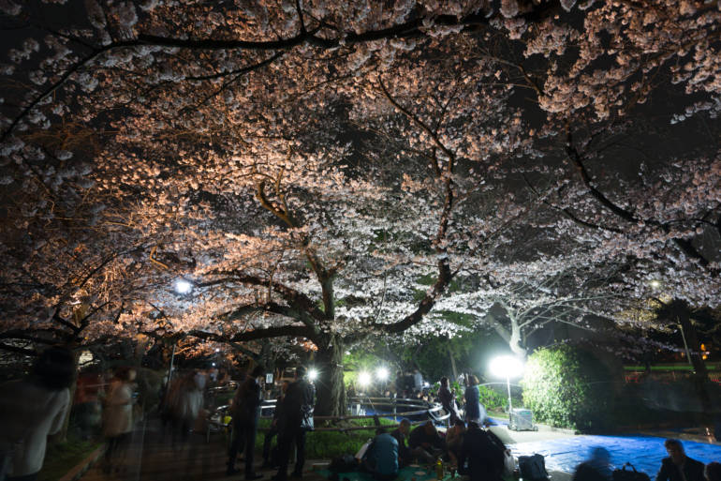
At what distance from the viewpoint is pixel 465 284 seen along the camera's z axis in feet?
71.2

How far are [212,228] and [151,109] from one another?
24.2 ft

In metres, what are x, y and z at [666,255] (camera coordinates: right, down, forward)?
(11.80, 0.58, 13.35)

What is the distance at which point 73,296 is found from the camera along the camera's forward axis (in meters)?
9.17

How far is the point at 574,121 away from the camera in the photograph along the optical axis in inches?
389

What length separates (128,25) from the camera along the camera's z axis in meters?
4.09

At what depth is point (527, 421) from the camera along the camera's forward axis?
12625mm

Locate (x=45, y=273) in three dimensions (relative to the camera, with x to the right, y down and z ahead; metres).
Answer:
(-9.22, 0.96, 10.12)

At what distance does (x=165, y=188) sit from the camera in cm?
1227

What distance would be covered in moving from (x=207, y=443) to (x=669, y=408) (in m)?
18.2

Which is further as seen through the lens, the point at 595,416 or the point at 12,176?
the point at 595,416

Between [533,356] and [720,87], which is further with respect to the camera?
[533,356]

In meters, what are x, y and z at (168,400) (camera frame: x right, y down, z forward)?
(-4.08, 3.40, 7.34)

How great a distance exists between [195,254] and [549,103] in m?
12.1

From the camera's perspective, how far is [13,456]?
3.07 m

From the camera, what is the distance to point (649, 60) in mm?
6547

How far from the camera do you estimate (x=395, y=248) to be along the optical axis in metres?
18.1

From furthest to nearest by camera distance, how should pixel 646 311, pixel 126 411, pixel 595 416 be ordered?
pixel 646 311 → pixel 595 416 → pixel 126 411

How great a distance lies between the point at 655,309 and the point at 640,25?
22385 millimetres

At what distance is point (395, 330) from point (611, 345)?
19.9 metres

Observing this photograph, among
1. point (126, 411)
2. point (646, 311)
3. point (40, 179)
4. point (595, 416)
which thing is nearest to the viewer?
point (126, 411)

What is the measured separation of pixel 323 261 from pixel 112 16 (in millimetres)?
9484
